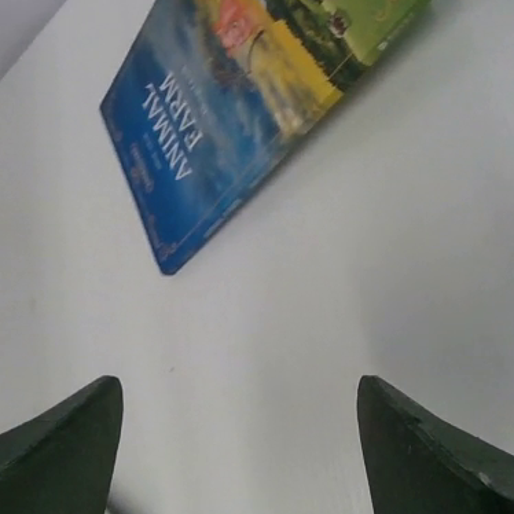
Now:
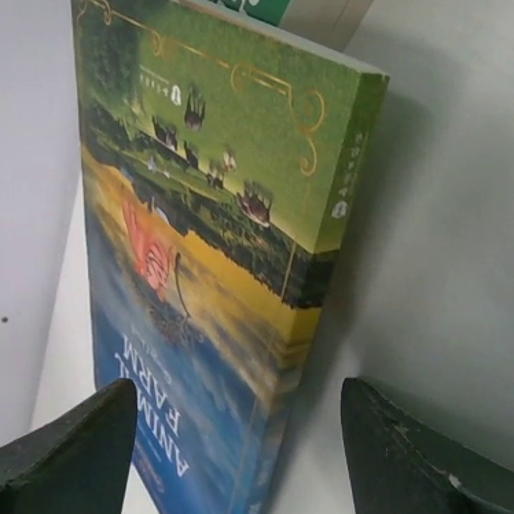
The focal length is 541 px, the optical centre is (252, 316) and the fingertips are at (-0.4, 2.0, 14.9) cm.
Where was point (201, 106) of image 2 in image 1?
out of view
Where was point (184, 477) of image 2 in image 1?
[182, 180]
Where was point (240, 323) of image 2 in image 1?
[291, 86]
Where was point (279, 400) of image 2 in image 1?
[294, 137]
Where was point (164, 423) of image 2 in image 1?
[180, 142]
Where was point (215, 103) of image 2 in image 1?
out of view
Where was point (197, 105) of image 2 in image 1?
out of view
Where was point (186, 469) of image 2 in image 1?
[187, 174]
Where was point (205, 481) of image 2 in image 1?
[203, 182]
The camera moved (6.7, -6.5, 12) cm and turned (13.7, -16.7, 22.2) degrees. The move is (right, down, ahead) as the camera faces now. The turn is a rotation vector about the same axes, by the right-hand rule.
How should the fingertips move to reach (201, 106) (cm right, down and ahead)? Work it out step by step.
Same point in image 1: out of view, so can't triangulate
Depth: about 14.2 cm
Right of the camera = (x - centre x) * depth / focal length = (201 - 252) * 14.2 / 541 = -1.3 cm
Down from the camera = (y - centre y) * depth / focal length = (106 - 316) * 14.2 / 541 = -5.5 cm
From the fingertips = (right, down, depth) - fingertips = (-1.3, -5.5, 14.2) - (-0.4, 2.0, 14.9) = (-0.9, -7.5, -0.7) cm
If I closed now, would that point be between the fingertips? no
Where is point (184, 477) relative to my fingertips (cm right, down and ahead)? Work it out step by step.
Same point in image 1: (182, 180)
Lens distortion: small
Without the rotation = (182, 180) rotated by (-13.7, 16.7, -22.2) degrees = (317, 315)
Parallax in y = 315 - 477 = -162 px
Pixels from centre = 315 - 316 = -1 px
Depth = (focal length * move down - pixels from centre * move ahead) / parallax = (541 * (-6.5) - (-1) * 12) / (-162) = (-3516.5 - (-12)) / (-162) = -3504.5 / (-162) = 21.6 cm
Right of the camera = (x - centre x) * depth / focal length = (184 - 252) * 21.6 / 541 = -2.7 cm
Down from the camera = (y - centre y) * depth / focal length = (477 - 316) * 21.6 / 541 = 6.4 cm
From the fingertips = (right, down, depth) - fingertips = (-2.7, 6.4, 21.6) - (-0.4, 2.0, 14.9) = (-2.3, 4.4, 6.7) cm
If I closed now, would that point be between the fingertips? no
